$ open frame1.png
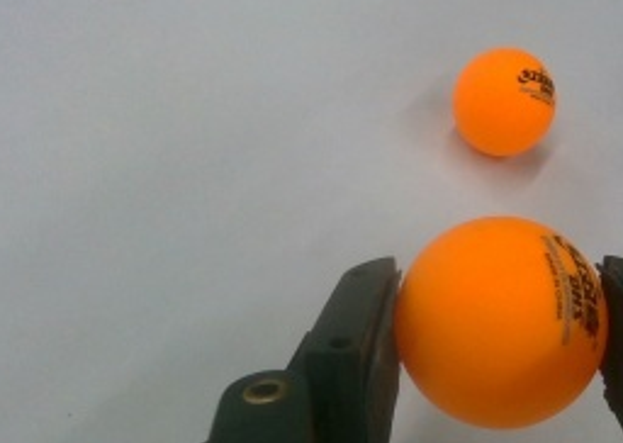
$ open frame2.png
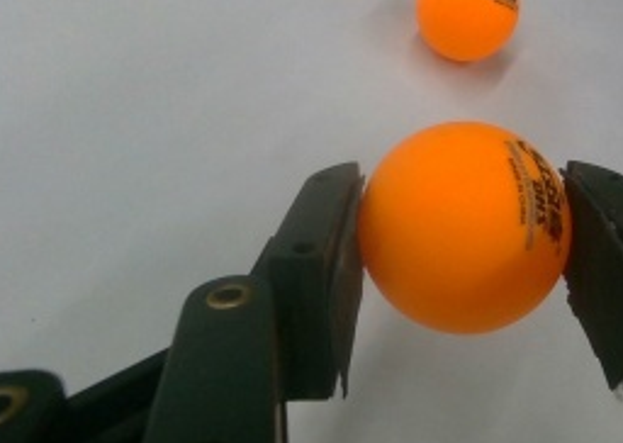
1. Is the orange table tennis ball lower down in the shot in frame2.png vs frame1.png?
no
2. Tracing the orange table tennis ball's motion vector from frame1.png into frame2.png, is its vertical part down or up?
up
